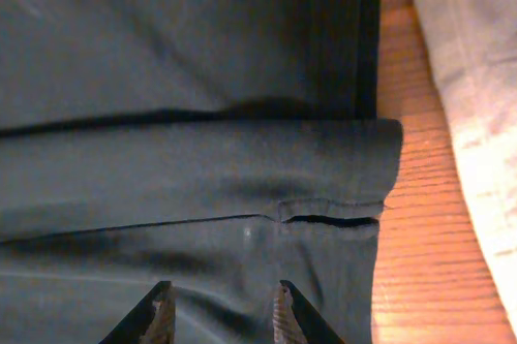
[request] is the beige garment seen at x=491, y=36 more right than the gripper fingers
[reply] Yes.
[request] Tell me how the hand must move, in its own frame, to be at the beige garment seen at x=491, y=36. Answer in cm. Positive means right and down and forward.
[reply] (9.6, -7.0, 6.1)
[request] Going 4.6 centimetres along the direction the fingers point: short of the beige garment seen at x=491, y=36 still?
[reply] Yes.
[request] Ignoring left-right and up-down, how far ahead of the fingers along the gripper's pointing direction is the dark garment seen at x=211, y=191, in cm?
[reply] 7.1
